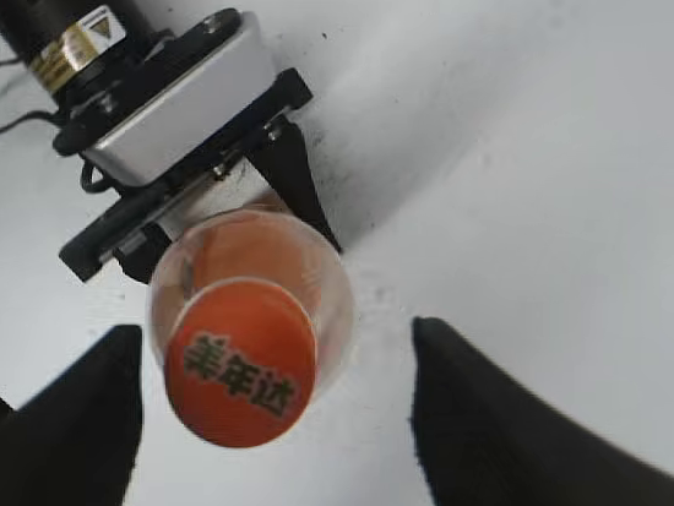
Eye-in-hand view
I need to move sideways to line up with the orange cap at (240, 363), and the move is 0.3 in left.
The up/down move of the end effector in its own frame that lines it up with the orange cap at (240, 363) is 0.4 in up.
